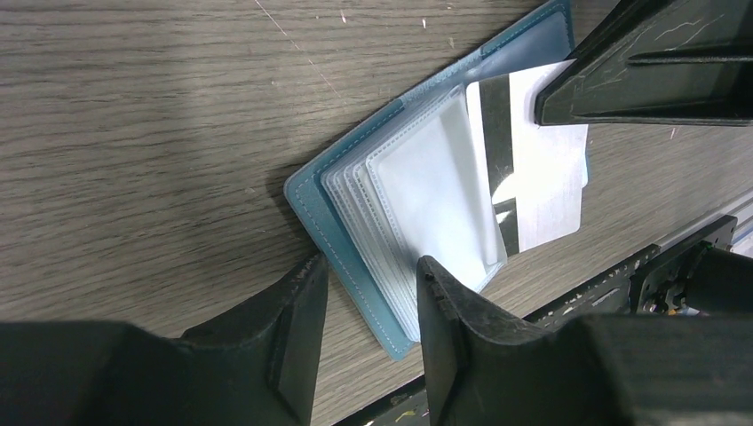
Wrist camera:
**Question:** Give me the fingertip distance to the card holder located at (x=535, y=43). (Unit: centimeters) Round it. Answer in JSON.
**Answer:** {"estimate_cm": 12}

